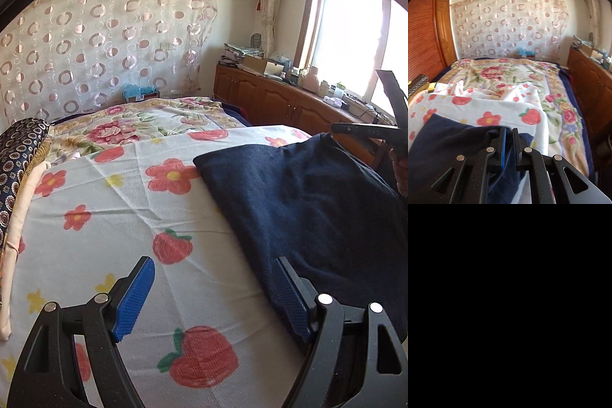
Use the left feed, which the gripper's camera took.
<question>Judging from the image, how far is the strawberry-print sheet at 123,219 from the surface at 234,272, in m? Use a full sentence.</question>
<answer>Measured point to point, the strawberry-print sheet at 123,219 and the surface at 234,272 are 0.113 m apart.</answer>
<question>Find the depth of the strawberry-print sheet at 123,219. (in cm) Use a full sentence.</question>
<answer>The strawberry-print sheet at 123,219 lies at roughly 17.7 cm from the camera.</answer>
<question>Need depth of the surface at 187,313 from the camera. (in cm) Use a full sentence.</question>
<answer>Looking through the camera, the surface at 187,313 is about 12.4 cm away.</answer>
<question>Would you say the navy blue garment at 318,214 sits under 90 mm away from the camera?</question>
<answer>No.</answer>
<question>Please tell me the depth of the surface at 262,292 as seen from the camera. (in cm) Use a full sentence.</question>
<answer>The surface at 262,292 appears at a camera distance of 13.9 cm.</answer>
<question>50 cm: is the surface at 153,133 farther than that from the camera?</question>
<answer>Yes.</answer>
